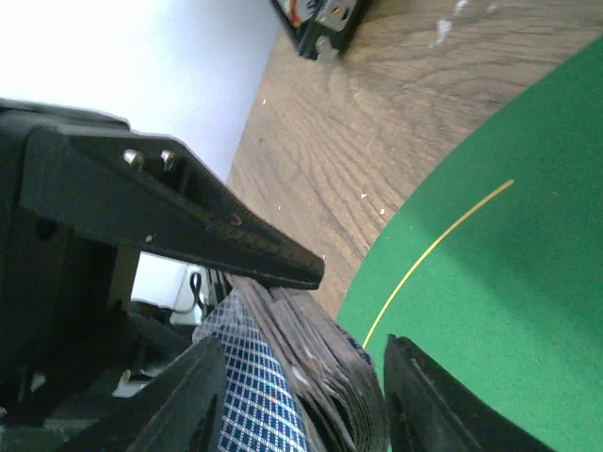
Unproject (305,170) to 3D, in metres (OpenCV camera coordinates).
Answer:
(0.006, -0.053, 0.353)

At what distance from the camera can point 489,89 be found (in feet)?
0.60

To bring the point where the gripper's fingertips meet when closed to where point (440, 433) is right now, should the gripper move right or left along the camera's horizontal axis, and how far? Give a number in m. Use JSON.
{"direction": "right", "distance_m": 0.019}

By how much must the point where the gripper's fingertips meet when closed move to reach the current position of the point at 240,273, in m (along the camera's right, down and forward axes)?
(-0.018, -0.021, 0.005)

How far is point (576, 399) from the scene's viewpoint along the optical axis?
0.13 meters

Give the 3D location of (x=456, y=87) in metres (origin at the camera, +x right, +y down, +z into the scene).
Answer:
(0.087, -0.077, 0.203)

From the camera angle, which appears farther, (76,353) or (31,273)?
(76,353)

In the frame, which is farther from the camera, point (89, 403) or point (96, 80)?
point (96, 80)

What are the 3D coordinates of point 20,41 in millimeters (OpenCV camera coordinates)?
(-375, -247, 489)

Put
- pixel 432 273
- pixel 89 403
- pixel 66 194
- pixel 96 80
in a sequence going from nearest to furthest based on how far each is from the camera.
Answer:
pixel 66 194 → pixel 89 403 → pixel 432 273 → pixel 96 80

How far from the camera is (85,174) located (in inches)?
3.31

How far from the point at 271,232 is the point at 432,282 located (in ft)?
0.36

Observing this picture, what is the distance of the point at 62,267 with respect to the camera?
110 millimetres

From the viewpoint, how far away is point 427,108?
22.0cm

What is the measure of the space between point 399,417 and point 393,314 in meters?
0.15

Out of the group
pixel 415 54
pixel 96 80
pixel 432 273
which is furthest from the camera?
pixel 96 80

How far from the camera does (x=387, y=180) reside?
24.2cm

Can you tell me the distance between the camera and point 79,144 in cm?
8.3

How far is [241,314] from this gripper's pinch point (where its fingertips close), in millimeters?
29

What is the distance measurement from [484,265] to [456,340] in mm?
38

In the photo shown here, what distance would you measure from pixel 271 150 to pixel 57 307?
0.36 meters

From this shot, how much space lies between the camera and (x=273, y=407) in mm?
89

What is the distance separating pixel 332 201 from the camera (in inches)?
11.81

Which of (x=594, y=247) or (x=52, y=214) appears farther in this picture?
(x=594, y=247)

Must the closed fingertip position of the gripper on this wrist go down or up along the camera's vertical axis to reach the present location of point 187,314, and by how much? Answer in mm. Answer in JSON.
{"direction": "down", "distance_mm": 131}

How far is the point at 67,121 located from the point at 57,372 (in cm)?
7.9

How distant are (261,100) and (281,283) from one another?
465 mm
